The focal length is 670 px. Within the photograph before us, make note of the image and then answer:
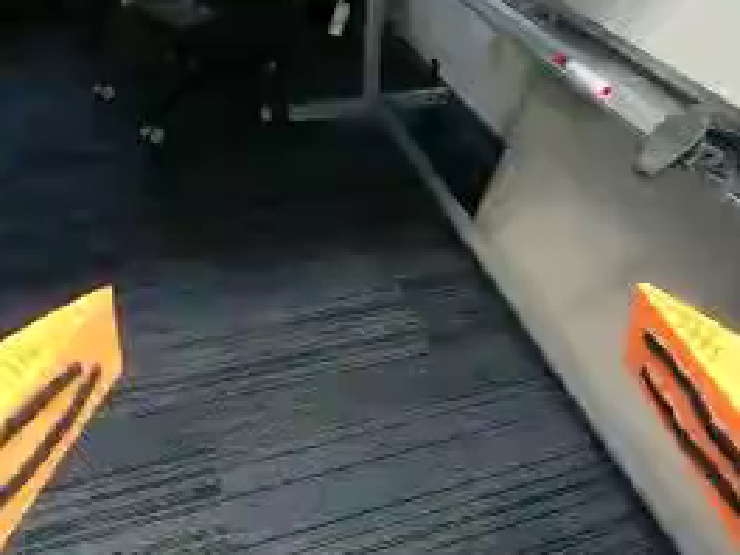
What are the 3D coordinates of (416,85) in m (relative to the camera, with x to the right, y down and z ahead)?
(0.159, -0.673, 2.250)

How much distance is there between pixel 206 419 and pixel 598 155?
0.873 m

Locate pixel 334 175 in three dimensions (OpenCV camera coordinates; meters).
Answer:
(-0.102, -0.294, 1.867)

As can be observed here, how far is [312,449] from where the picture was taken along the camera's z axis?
1.236 meters

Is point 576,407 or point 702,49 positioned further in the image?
point 576,407

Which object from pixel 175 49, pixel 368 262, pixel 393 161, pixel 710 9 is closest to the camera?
pixel 710 9

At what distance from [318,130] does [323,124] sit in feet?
0.130

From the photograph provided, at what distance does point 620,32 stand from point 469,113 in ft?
3.781

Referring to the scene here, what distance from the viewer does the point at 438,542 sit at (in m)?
1.128

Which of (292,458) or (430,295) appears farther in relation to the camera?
(430,295)

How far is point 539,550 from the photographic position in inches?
44.27

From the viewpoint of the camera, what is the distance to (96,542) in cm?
110.5

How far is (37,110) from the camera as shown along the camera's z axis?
81.86 inches

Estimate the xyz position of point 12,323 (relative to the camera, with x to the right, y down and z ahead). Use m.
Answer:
(-0.745, 0.090, 1.411)

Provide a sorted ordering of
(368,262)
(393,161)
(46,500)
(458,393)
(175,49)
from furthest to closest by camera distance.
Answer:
(175,49)
(393,161)
(368,262)
(458,393)
(46,500)

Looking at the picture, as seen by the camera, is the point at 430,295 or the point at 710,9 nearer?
the point at 710,9

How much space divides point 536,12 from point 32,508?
1.156 m

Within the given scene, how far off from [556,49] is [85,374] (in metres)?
0.952

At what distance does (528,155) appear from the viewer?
1.479 m

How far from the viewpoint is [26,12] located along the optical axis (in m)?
2.610

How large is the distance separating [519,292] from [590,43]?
24.41 inches

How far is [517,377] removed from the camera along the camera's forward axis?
136.8 cm

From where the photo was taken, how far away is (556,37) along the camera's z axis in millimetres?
1015
